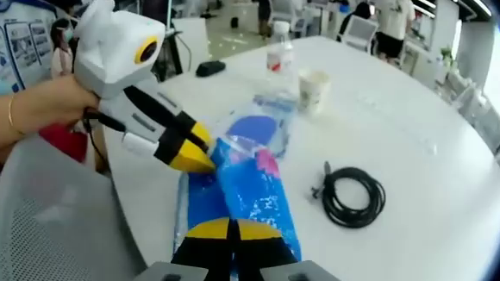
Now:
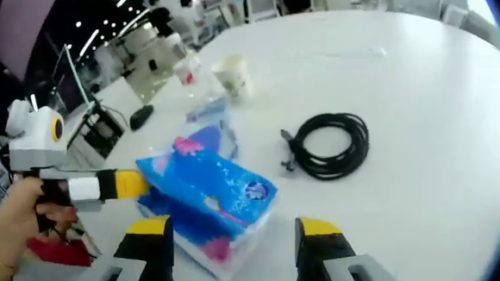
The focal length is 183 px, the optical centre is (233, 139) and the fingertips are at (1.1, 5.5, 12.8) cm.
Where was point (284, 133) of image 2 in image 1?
[326, 165]
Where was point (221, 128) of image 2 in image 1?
[280, 126]
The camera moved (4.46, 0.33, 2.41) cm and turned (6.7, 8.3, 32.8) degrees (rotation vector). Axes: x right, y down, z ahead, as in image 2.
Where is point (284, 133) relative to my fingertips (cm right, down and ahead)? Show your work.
Same point in image 1: (326, 165)
Lens distortion: too large to triangulate
Estimated depth ≈ 23.7 cm
Right of the camera ≈ 6.8 cm
Down from the camera ≈ -0.9 cm
Offset = (right, down, depth) - fingertips = (6.8, -0.9, 23.7) - (1.1, 5.5, 12.8) = (5.7, -6.4, 10.9) cm
If I closed now, would that point be between the fingertips? no
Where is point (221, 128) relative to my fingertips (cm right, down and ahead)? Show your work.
Same point in image 1: (280, 126)
Lens distortion: small
Without the rotation = (280, 126) rotated by (-6.7, -8.3, -32.8) degrees = (246, 131)
Disparity in x = 246 - 221 = 25 px
Pixels from centre = 246 - 233 = 13 px
Depth = (focal length × move right - pixels from centre × move ahead) / disparity = (183 × 4.46 - 13 × 2.41) / 25 = (816.18 - 31.33) / 25 = 784.85 / 25 = 31.4 cm
Right of the camera ≈ -1.9 cm
Down from the camera ≈ -1.9 cm
Offset = (right, down, depth) - fingertips = (-1.9, -1.9, 31.4) - (1.1, 5.5, 12.8) = (-3.0, -7.4, 18.6) cm
If I closed now, would that point be between the fingertips? no
